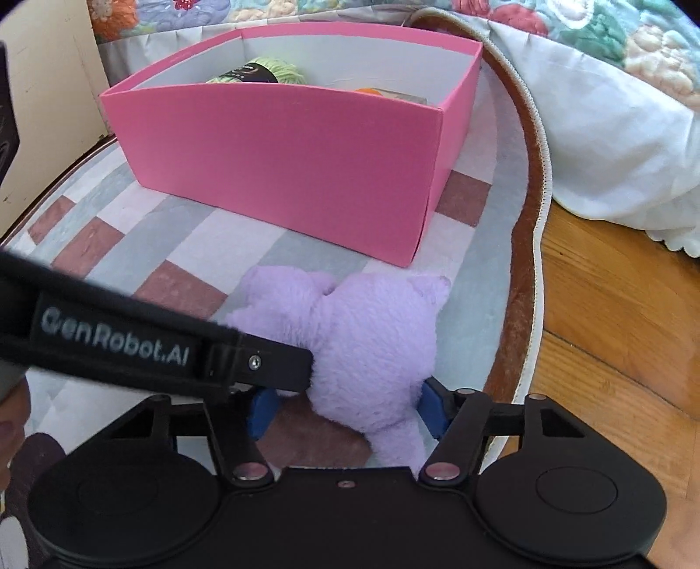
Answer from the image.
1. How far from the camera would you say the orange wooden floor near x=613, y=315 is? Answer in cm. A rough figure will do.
Maybe 19cm.
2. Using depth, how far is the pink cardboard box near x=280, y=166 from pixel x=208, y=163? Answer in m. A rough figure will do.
Somewhere around 0.06m.
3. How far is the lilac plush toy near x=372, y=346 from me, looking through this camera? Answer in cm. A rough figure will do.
The camera is 13cm from the lilac plush toy near x=372, y=346.
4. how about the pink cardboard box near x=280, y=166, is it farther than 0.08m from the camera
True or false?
true
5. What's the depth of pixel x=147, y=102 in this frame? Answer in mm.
I'd estimate 163mm.
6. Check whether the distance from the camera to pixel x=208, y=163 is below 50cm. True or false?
true
